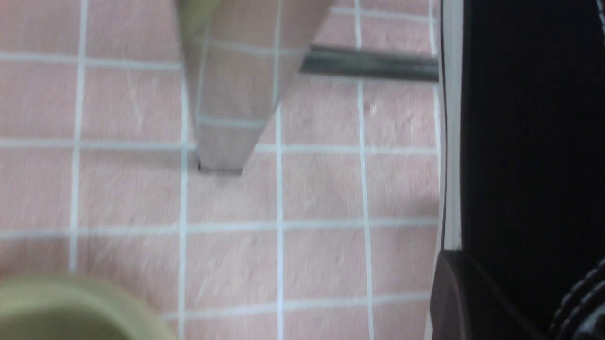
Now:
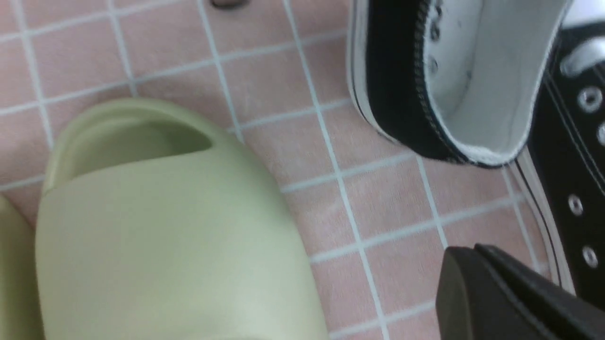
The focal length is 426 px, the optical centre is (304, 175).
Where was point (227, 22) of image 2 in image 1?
[202, 186]
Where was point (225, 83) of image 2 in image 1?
[180, 258]
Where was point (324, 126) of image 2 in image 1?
[279, 328]
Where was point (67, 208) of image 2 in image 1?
out of view
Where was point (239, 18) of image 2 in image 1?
[217, 184]
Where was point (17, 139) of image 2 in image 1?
out of view
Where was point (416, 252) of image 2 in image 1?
out of view
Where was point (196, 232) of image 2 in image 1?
out of view
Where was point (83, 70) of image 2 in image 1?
[14, 210]
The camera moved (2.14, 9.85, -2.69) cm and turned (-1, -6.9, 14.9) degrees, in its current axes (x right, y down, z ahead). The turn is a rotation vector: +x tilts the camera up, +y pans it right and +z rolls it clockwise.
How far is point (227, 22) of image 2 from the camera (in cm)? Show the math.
Match in image 1: (202, 186)
Lens distortion: small
Corrected for the turn = (202, 186) rotated by (1, 6.9, -14.9) degrees = (260, 197)
Shift in y = 197 - 22 = 175 px
Pixels from centre = 197 - 175 = 22 px
Depth = (focal length · move down - pixels from centre · move ahead) / shift = (426 · 9.85 - 22 · (-2.69)) / 175 = (4196.1 - (-59.18)) / 175 = 4255.28 / 175 = 24.3 cm
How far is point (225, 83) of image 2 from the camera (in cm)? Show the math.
Match in image 1: (180, 258)
Lens distortion: small
Corrected for the turn = (180, 258) rotated by (1, 6.9, -14.9) degrees = (257, 270)
Shift in y = 270 - 83 = 187 px
Pixels from centre = 270 - 175 = 95 px
Depth = (focal length · move down - pixels from centre · move ahead) / shift = (426 · 9.85 - 95 · (-2.69)) / 187 = (4196.1 - (-255.55)) / 187 = 4451.65 / 187 = 23.8 cm
